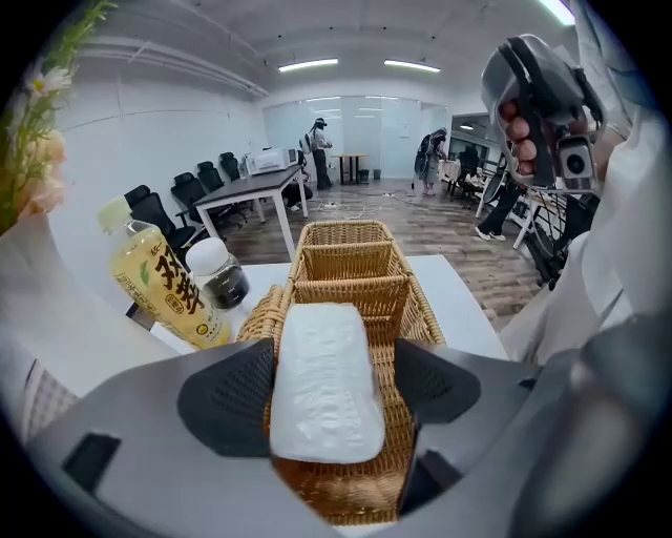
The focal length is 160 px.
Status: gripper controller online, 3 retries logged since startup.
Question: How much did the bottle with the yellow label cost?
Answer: The photo can't tell us what the bottle cost.

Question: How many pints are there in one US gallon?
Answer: There are 8 pints in one US gallon.

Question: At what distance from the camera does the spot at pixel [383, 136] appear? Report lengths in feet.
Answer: 11 feet

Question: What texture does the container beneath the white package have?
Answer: It has a woven texture.

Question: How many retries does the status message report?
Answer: 3 retries.

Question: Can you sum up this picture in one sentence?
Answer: A gripper holds a white wrapped package over a divided container on a white table, with bottles beside it and people, desks and chairs in the room behind.

